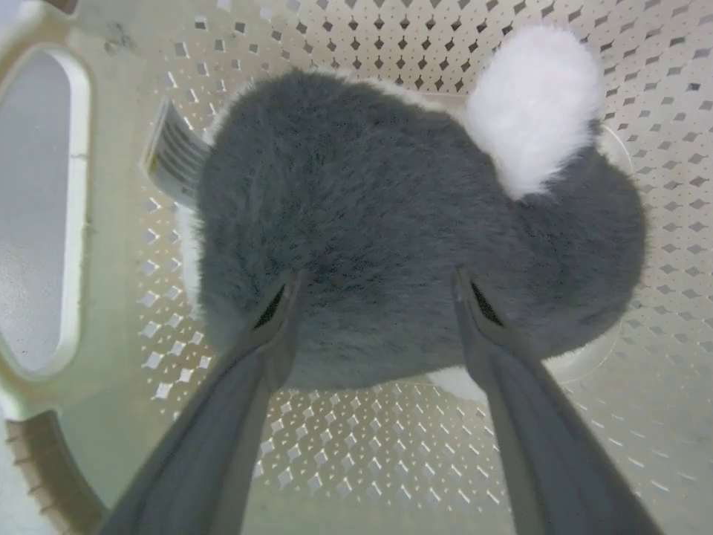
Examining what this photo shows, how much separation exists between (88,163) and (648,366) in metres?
0.298

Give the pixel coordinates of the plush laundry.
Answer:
(376, 185)

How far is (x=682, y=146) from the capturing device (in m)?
0.190

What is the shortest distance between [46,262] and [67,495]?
24.8 centimetres

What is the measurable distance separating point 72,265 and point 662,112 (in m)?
0.281

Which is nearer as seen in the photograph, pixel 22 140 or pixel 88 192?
pixel 88 192

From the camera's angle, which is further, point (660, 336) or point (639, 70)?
point (660, 336)

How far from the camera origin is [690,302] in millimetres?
195

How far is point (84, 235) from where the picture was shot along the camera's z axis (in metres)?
0.116

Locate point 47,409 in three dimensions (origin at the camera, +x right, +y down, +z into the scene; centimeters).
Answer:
(-8.6, 4.0, 10.5)

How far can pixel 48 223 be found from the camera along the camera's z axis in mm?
281

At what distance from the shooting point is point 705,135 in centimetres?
17.5

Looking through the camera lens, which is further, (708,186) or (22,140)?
(22,140)

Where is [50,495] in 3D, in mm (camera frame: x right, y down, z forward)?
(-79, 59, 97)

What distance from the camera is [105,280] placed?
0.126 meters

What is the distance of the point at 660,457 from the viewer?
0.169 m

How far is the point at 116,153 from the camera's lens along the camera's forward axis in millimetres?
123

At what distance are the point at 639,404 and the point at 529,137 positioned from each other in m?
0.178
